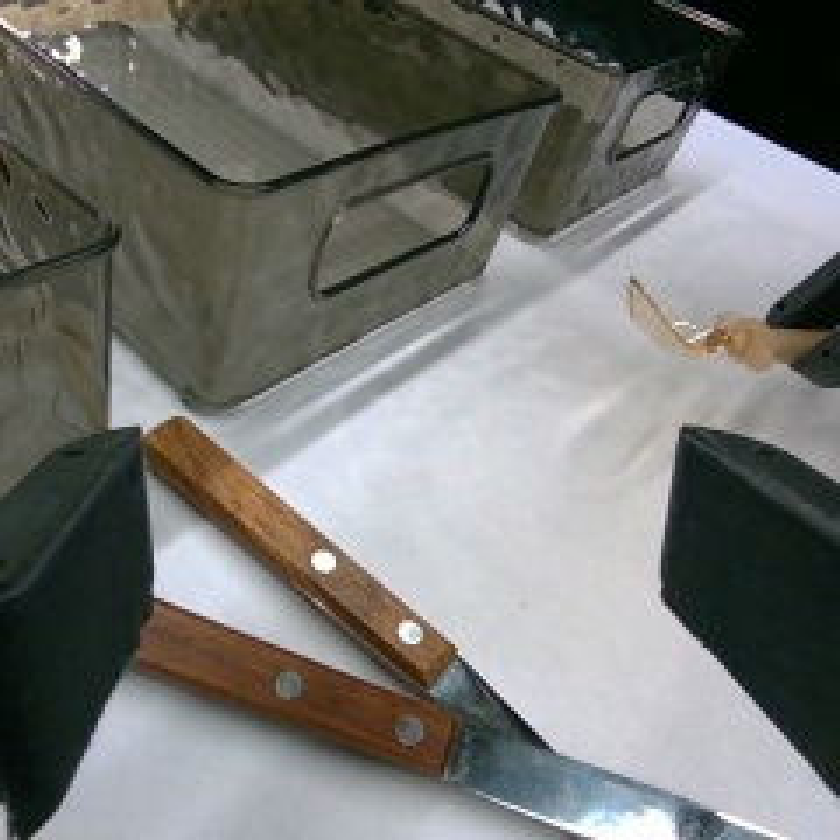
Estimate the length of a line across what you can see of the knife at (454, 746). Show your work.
True size ≈ 1.3 cm
Endpoints: (442, 779), (465, 720)
Size in the image = sqrt((465 - 442)^2 + (779 - 720)^2) = 63 px
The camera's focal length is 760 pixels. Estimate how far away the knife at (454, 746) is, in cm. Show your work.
Depth = focal length * true size / size in the image = 760 * 1.3 / 63 = 15.7 cm
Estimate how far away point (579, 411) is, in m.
0.265
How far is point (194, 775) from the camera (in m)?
0.155
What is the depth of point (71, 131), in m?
0.203
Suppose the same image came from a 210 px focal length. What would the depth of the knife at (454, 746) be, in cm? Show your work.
Depth = focal length * true size / size in the image = 210 * 1.3 / 63 = 4.3 cm
